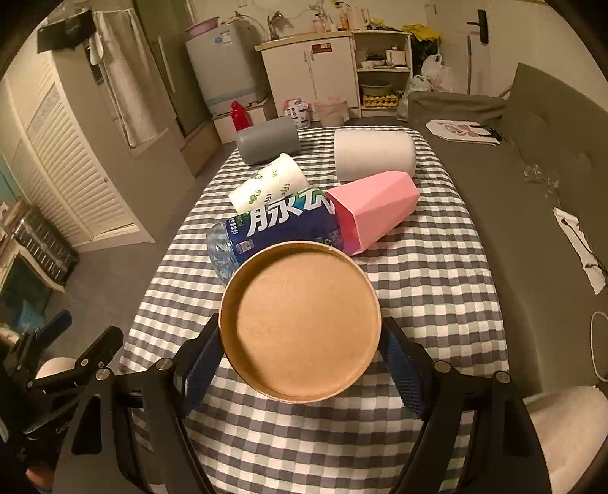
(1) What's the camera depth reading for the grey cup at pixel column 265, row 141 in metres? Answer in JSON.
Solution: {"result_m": 0.346}
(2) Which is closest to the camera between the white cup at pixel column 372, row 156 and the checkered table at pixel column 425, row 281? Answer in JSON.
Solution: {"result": "checkered table"}
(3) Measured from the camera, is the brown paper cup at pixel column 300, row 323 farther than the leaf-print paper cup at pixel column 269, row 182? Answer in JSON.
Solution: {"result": false}
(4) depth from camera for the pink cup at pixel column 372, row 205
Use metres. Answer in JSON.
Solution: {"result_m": 0.187}
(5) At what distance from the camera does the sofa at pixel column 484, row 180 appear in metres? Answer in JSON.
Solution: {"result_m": 0.549}
